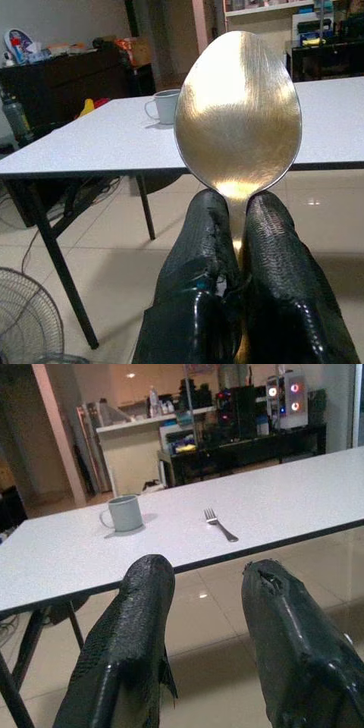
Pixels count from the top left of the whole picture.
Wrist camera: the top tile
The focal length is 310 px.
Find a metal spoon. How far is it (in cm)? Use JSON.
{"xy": [237, 117], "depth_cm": 11.1}
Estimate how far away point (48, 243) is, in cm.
77.6
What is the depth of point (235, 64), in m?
0.116
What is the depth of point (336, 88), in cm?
87.0
